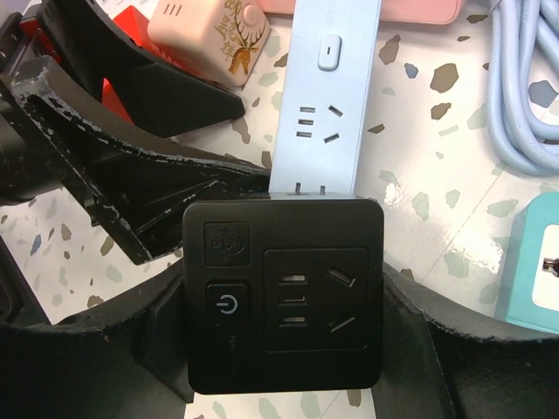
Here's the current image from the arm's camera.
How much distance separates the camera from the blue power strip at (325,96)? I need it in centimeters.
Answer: 17.2 cm.
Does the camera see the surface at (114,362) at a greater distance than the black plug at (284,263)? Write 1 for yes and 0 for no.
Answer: 0
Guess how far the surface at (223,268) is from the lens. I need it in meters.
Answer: 0.100 m.
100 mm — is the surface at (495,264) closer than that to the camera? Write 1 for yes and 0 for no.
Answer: 0
